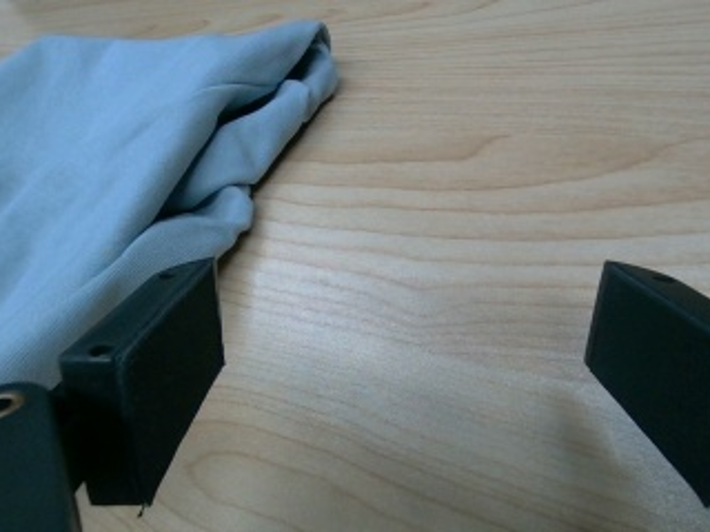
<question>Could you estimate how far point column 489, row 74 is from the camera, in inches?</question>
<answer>7.5 in</answer>
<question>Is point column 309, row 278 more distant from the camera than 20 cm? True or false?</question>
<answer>false</answer>
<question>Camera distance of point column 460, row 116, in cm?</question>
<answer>18.1 cm</answer>
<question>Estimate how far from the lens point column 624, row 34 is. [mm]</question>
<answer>185 mm</answer>
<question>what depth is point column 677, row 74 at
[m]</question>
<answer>0.166 m</answer>
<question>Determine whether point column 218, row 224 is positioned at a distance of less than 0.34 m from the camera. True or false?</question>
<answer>true</answer>
